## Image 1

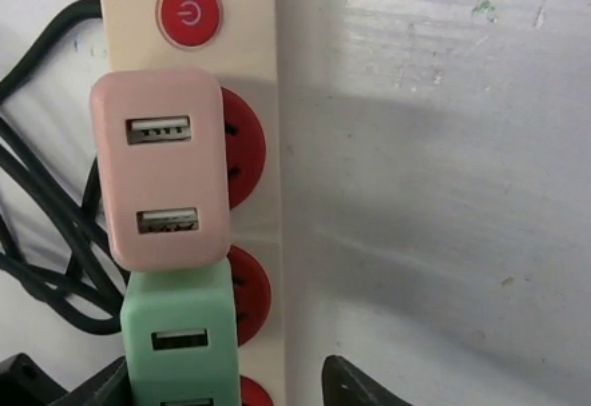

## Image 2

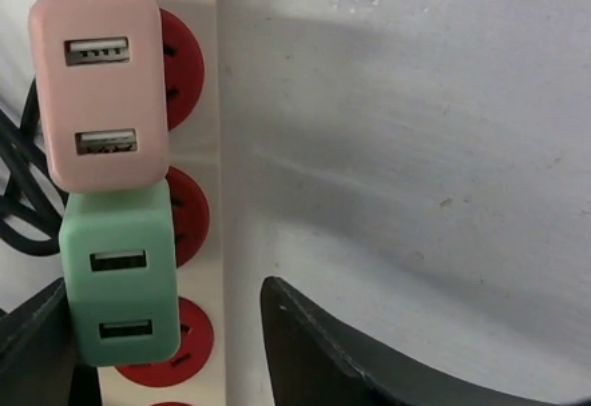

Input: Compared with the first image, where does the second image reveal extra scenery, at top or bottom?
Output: Bottom
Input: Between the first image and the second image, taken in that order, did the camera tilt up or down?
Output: Down
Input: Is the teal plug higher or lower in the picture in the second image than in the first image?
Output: Higher
